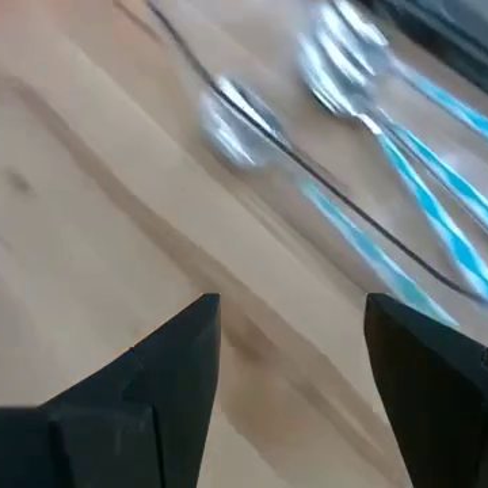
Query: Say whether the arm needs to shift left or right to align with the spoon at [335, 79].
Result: Right, as far as I can tell.
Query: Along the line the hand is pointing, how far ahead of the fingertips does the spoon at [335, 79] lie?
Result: About 219 mm, forward only.
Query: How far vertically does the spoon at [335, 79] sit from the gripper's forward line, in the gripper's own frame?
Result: 53 mm up in the tool frame.
